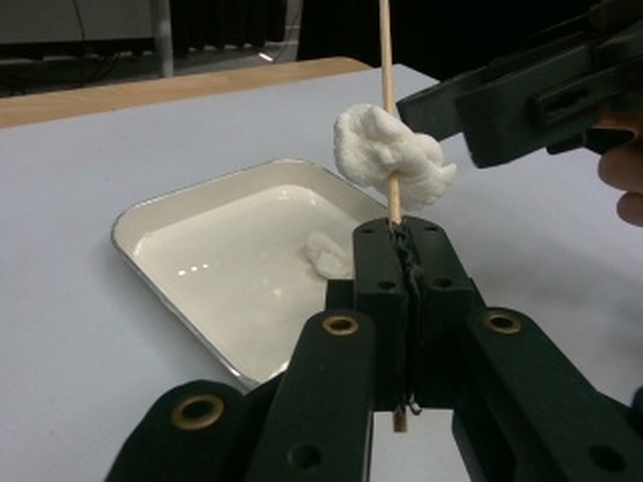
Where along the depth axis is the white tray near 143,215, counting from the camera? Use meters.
0.256
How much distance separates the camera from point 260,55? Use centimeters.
236.5
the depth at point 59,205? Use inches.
10.7
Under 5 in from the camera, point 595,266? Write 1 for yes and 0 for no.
0
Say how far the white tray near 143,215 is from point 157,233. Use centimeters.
1.3
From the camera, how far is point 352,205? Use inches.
11.8
